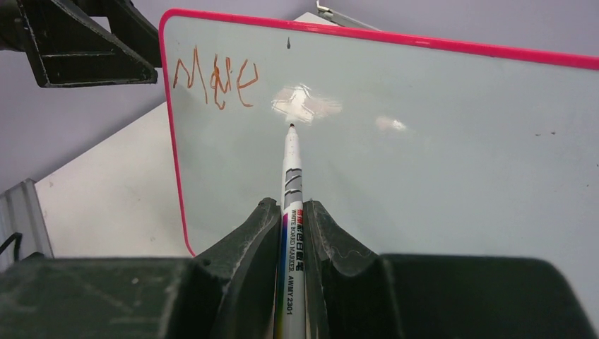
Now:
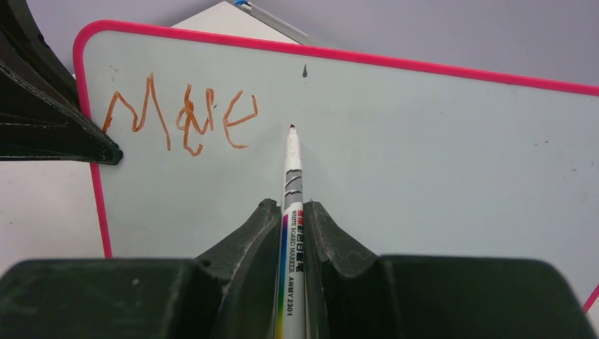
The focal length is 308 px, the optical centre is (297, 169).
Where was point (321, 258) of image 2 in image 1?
on the gripper
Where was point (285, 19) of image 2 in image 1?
[362, 20]
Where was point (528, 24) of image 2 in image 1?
out of view
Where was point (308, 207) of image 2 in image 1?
on the gripper
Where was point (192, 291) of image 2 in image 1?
on the gripper
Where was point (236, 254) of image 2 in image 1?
on the gripper
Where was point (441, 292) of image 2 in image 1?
on the gripper
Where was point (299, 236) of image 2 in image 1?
moved
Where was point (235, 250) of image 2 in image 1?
on the gripper
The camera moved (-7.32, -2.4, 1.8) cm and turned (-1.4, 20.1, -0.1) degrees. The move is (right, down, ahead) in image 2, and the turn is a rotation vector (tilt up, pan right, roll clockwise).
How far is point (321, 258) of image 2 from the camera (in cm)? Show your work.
Match in image 1: it moves with the camera, so can't triangulate
Depth by eye ~ 7.8 cm
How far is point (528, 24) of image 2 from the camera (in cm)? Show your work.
Match in image 1: out of view, so can't triangulate
Depth by eye ~ 41.3 cm
